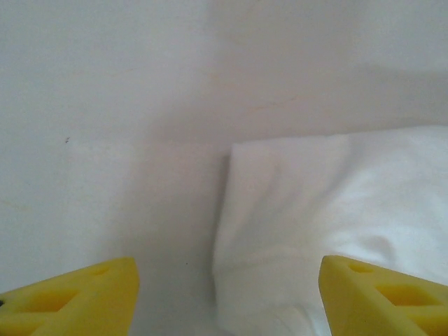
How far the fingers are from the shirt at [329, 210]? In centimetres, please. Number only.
9.0
